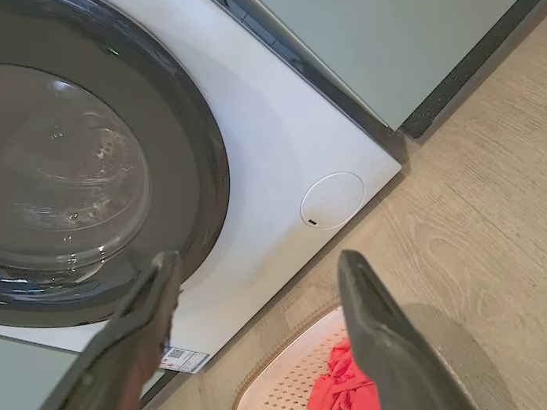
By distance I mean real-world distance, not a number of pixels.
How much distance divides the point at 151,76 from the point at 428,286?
17.97 inches

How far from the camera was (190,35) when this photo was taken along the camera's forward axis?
0.425m

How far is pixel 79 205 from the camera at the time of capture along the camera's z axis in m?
0.531

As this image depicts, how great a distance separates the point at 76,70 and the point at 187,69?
0.392 feet

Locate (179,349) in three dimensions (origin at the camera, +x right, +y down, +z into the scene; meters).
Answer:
(-0.188, 0.286, 0.759)

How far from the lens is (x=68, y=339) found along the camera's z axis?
2.140 feet

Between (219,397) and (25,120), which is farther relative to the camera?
(219,397)

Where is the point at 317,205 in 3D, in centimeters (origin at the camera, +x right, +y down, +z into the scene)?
(6.9, 0.1, 63.4)

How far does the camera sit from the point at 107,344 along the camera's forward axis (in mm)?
79

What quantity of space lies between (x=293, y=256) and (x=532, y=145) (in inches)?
15.42

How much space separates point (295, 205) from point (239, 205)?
93mm

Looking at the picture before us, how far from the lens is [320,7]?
46.6 cm

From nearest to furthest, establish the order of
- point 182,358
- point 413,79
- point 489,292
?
point 489,292
point 413,79
point 182,358

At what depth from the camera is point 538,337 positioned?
1.447 ft

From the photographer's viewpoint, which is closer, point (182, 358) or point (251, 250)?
point (251, 250)

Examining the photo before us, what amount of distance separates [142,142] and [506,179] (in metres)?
0.486

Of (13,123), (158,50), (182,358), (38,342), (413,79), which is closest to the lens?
(158,50)

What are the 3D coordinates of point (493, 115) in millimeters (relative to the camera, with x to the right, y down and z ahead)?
(332, -136, 599)

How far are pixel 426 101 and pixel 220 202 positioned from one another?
1.150ft

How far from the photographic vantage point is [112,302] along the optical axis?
0.584 m

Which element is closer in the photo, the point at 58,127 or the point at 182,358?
the point at 58,127

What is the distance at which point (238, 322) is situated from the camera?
2.492ft

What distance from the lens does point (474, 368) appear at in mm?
476
